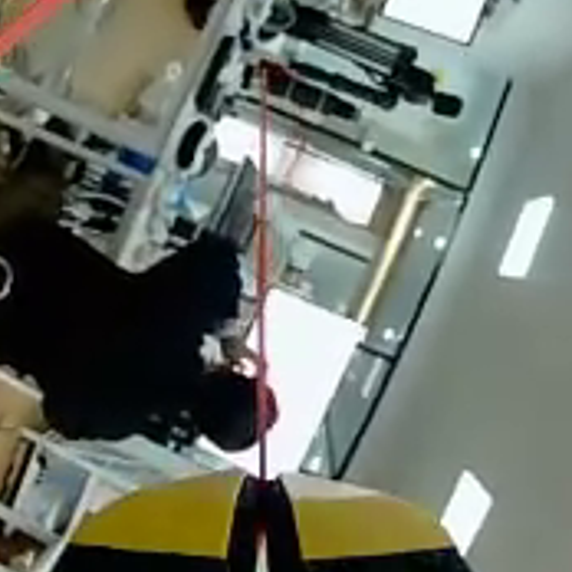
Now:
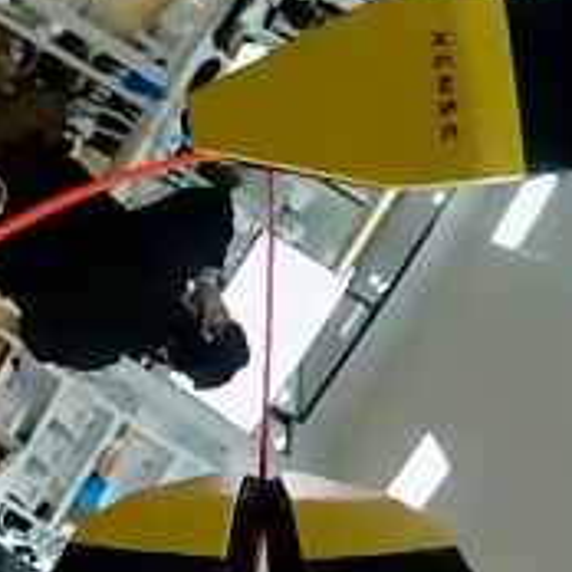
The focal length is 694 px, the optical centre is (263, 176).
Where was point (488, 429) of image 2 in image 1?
[524, 454]
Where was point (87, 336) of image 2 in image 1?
[109, 403]
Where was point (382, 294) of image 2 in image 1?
[398, 345]
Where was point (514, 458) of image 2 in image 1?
[556, 477]
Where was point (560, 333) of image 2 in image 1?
out of view
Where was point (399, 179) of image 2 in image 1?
out of view
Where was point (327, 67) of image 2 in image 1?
out of view
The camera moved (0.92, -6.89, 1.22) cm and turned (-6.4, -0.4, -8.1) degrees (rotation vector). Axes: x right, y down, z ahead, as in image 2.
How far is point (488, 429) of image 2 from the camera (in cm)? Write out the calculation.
In image 1: (524, 454)
Lens distortion: too large to triangulate
Depth by eye ~ 319.5 cm
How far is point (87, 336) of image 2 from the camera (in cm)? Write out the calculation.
In image 1: (109, 403)
Lens distortion: too large to triangulate
Depth by eye ~ 155.5 cm
